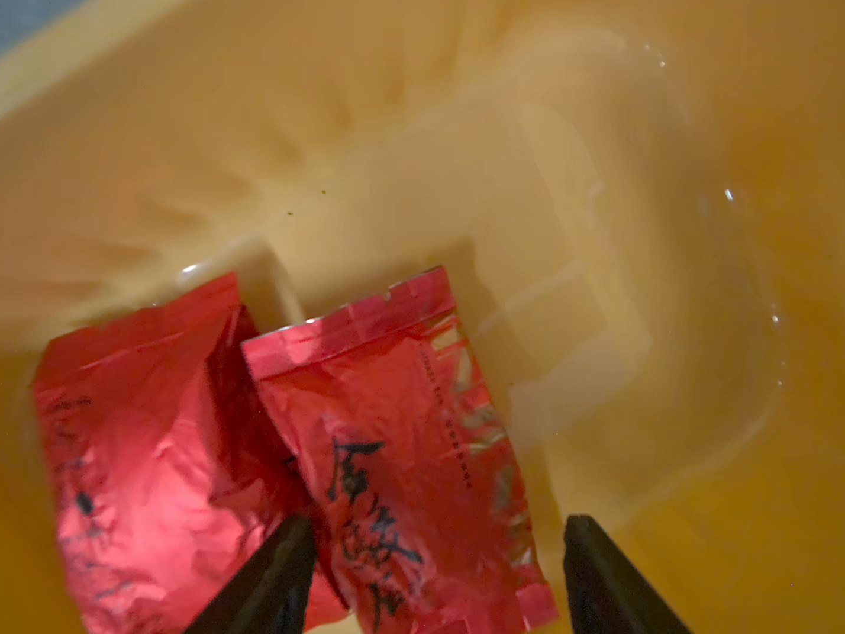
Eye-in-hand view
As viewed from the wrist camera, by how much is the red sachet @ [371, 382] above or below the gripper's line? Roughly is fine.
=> up by 1 inch
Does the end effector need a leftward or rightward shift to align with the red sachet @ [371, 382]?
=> left
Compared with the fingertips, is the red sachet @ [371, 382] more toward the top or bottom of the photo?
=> top
